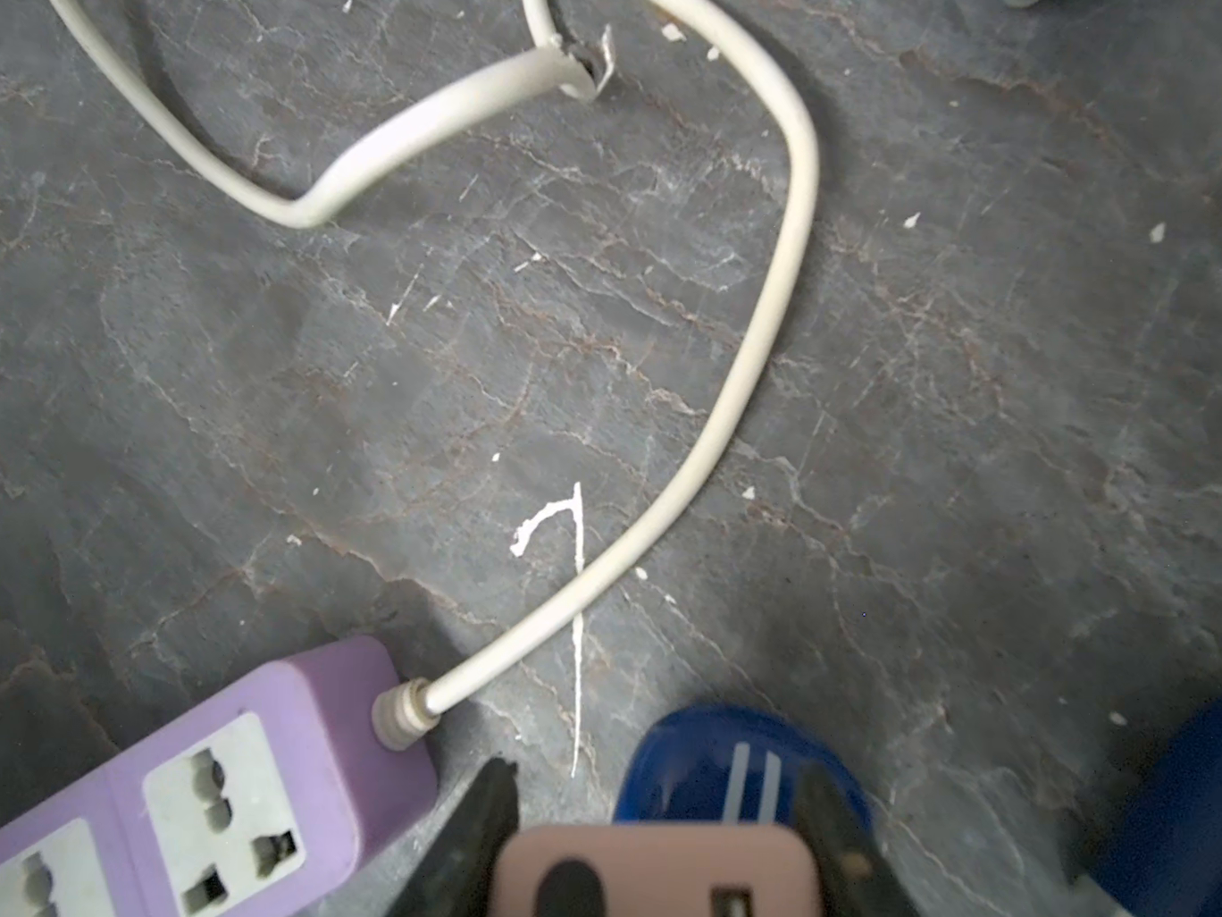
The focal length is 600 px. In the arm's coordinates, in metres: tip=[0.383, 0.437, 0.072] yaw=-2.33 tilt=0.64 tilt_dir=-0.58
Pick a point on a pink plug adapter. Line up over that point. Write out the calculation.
Pink plug adapter: pixel (656, 895)
Going straight down, the gripper lands at: (668, 788)
Error right in the picture ≈ 0.001 m
Error up in the picture ≈ -0.003 m
Picture right, in the arm's axes = (cos(yaw), sin(yaw)) = (cos(-2.33), sin(-2.33)) = (-0.688, -0.725)
Picture up, in the arm's axes = (-sin(yaw), cos(yaw)) = (0.725, -0.688)
Move = error right × picture right + error up × picture up = 0.001 × (-0.688, -0.725) + (-0.003) × (0.725, -0.688) = (-0.003, 0.001) m
Target = tip + move = (0.383, 0.437) + (-0.003, 0.001) = (0.380, 0.438) m
Distance to move = √((-0.003)² + 0.001²) = 0.003 m
Lined up before the move (within 0.02 m)? 0.003 < 0.02, so yes
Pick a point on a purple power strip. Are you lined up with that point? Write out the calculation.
Purple power strip: pixel (227, 801)
Going straight down, the gripper lands at: (668, 788)
Error right in the picture ≈ -0.104 m
Error up in the picture ≈ -0.019 m
Picture right, in the arm's axes = (cos(yaw), sin(yaw)) = (cos(-2.33), sin(-2.33)) = (-0.688, -0.725)
Picture up, in the arm's axes = (-sin(yaw), cos(yaw)) = (0.725, -0.688)
Move = error right × picture right + error up × picture up = -0.104 × (-0.688, -0.725) + (-0.019) × (0.725, -0.688) = (0.058, 0.088) m
Target = tip + move = (0.383, 0.437) + (0.058, 0.088) = (0.441, 0.525) m
Distance to move = √(0.058² + 0.088²) = 0.105 m
Lined up (within 0.02 m)? 0.105 ≥ 0.02, so no
